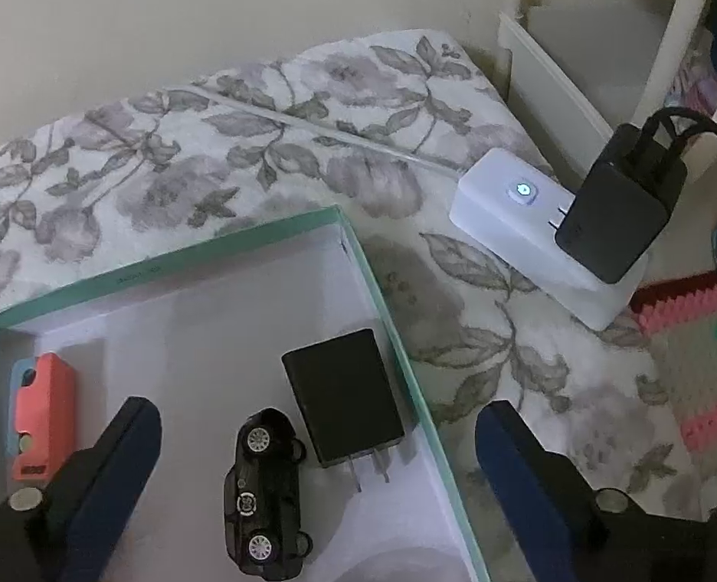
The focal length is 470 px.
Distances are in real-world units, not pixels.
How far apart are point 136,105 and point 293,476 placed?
32.0cm

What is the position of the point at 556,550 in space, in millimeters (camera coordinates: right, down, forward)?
(35, 44, 67)

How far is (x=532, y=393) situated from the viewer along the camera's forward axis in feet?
0.74

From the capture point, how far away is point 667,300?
10.08 inches

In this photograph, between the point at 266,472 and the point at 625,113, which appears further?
the point at 625,113

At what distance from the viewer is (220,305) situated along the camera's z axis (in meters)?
0.25

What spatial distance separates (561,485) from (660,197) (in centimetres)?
14.8

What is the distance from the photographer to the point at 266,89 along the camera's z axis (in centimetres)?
34.4

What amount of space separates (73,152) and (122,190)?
83 millimetres

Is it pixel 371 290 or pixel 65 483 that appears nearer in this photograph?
pixel 65 483

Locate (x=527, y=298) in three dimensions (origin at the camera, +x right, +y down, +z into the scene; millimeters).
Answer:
(94, 5, 252)

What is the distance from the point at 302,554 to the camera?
0.587 feet

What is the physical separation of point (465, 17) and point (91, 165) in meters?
0.37

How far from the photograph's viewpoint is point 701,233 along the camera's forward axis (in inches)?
10.79

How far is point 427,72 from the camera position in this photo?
0.35 meters

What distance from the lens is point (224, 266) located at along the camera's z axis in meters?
0.25

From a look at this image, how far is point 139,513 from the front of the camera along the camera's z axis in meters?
0.19

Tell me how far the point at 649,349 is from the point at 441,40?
30.3cm

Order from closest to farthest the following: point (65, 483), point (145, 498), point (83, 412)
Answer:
point (65, 483), point (145, 498), point (83, 412)

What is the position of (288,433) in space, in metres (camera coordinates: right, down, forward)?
(-0.029, 0.062, 0.196)

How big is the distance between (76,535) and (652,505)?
25.0cm

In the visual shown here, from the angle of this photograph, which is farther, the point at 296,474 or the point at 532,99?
the point at 532,99

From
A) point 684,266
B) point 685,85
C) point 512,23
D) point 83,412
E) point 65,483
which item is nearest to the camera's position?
point 65,483
